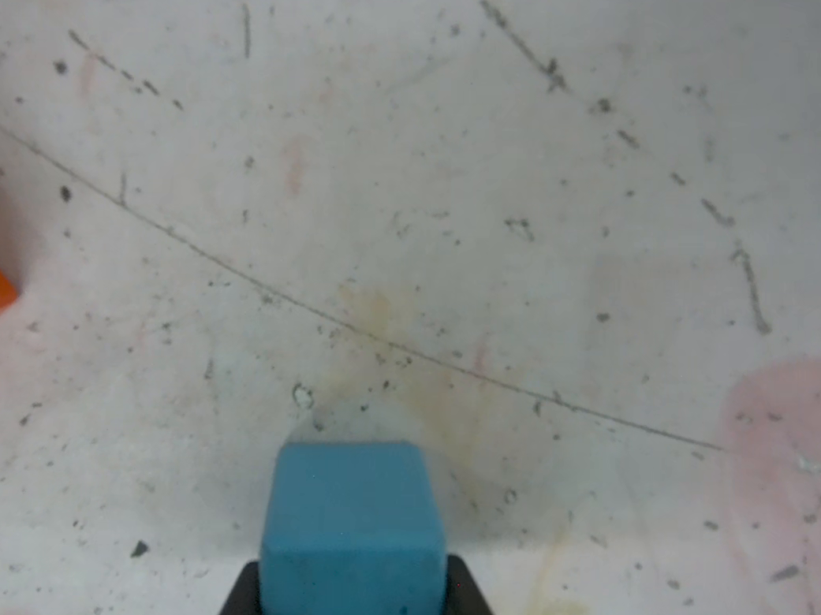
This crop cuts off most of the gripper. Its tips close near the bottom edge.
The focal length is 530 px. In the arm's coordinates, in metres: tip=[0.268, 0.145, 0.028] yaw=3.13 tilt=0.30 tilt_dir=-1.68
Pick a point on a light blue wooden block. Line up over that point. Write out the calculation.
Light blue wooden block: at (351, 563)
Where the gripper would land: (346, 594)
Gap right in the picture ≈ 0.001 m
Gap up in the picture ≈ 0.015 m
Picture right, in the arm's axes = (cos(yaw), sin(yaw)) = (cos(3.13), sin(3.13)) = (-1.000, 0.012)
Picture up, in the arm's axes = (-sin(yaw), cos(yaw)) = (-0.012, -1.000)
Move = gap right × picture right + gap up × picture up = 0.001 × (-1.000, 0.012) + 0.015 × (-0.012, -1.000) = (-0.001, -0.015) m
New position = tip + move = (0.268, 0.145) + (-0.001, -0.015) = (0.267, 0.130) m
Length of the move = √((-0.001)² + (-0.015)²) = 0.015 m
Already lined up (within 0.02 m)? 0.015 < 0.02, so yes
